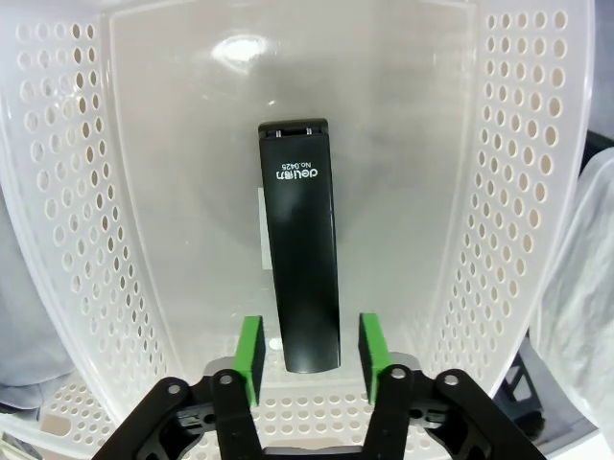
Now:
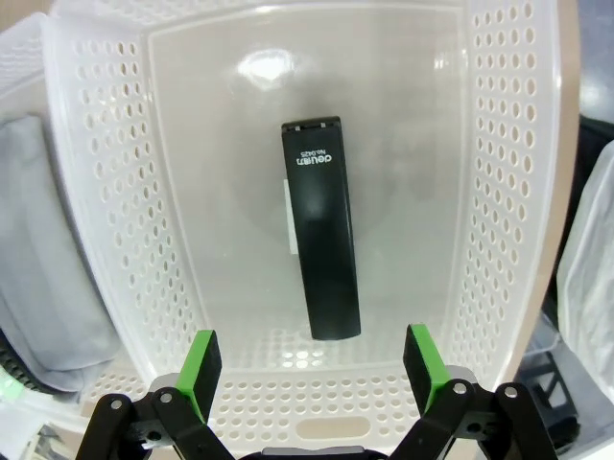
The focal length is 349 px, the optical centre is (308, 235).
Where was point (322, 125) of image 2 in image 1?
[308, 131]
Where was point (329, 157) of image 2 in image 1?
[315, 171]
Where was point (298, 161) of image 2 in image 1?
[278, 175]
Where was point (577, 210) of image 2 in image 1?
hidden
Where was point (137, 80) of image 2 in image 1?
[94, 69]
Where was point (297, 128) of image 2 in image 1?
[278, 134]
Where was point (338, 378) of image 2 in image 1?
[309, 395]
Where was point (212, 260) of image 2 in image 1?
[174, 272]
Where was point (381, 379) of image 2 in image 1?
[355, 397]
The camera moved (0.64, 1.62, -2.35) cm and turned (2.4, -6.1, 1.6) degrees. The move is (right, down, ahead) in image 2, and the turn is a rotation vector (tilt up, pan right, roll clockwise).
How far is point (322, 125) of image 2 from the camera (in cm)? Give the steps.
In image 1: (308, 131)
Lens distortion: small
Without the rotation = (308, 131) rotated by (-2.4, 6.1, -1.6) degrees = (342, 146)
Shift in y = 146 - 125 = 21 px
Pixels from centre = 146 - 235 = -89 px
Depth = (focal length * move down - pixels from centre * move ahead) / shift = (349 * 1.62 - (-89) * (-2.35)) / 21 = (565.38 - 209.15) / 21 = 356.23 / 21 = 17.0 cm
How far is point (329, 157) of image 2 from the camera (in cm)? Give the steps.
In image 1: (315, 171)
Lens distortion: small
Without the rotation = (315, 171) rotated by (-2.4, 6.1, -1.6) degrees = (351, 185)
Shift in y = 185 - 157 = 28 px
Pixels from centre = 185 - 235 = -50 px
Depth = (focal length * move down - pixels from centre * move ahead) / shift = (349 * 1.62 - (-50) * (-2.35)) / 28 = (565.38 - 117.5) / 28 = 447.88 / 28 = 16.0 cm
